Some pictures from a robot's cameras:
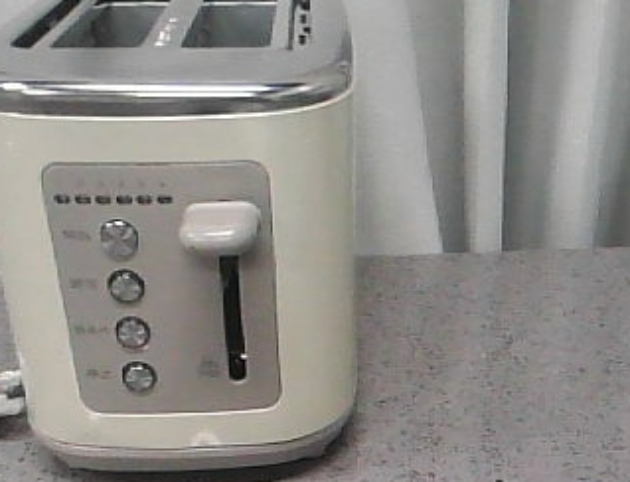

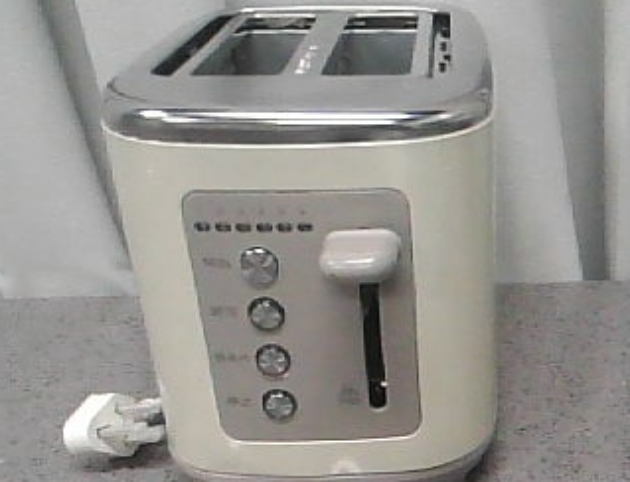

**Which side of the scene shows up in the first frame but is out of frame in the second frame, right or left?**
Right.

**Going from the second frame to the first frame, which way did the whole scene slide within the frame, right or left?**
Left.

